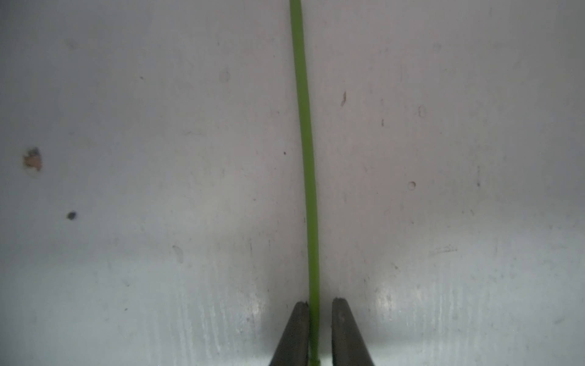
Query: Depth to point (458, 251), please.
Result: Looking through the camera, point (458, 251) is about 3.6 inches away.
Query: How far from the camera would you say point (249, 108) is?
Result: In camera coordinates, point (249, 108) has a depth of 3.5 inches.
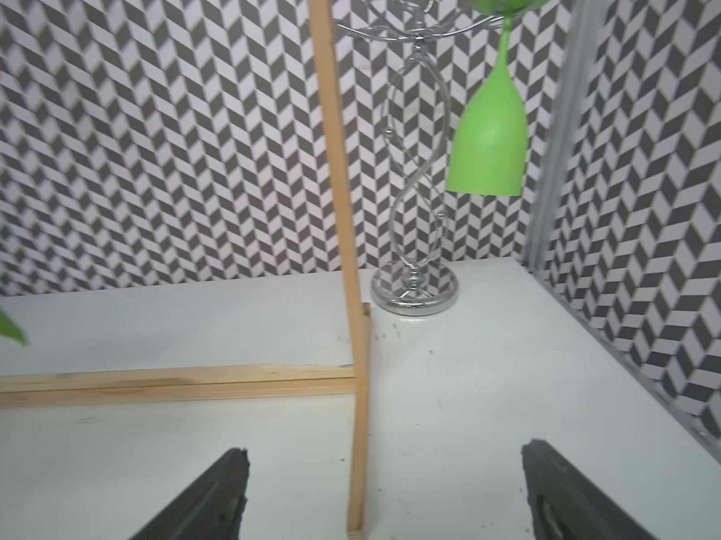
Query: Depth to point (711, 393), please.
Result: Looking through the camera, point (711, 393) is about 11.6 inches away.
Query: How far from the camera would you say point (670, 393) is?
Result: In camera coordinates, point (670, 393) has a depth of 13.2 inches.
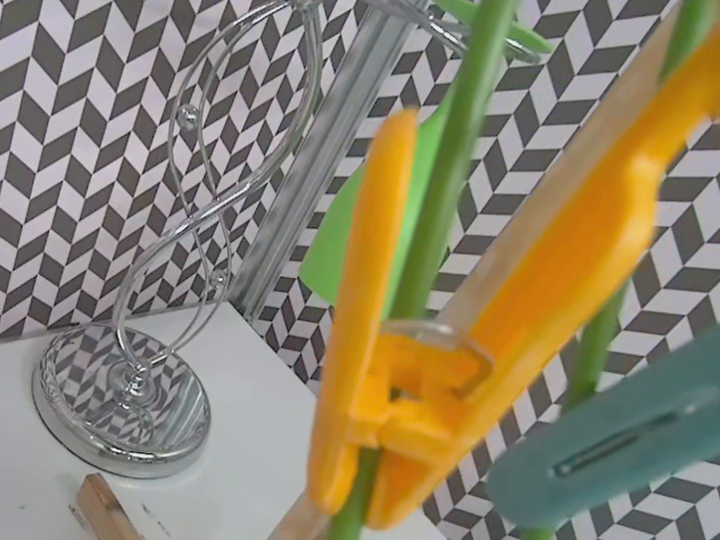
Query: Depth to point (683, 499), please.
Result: Looking through the camera, point (683, 499) is about 23.4 inches away.
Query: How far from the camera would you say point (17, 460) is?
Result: In camera coordinates, point (17, 460) has a depth of 15.6 inches.
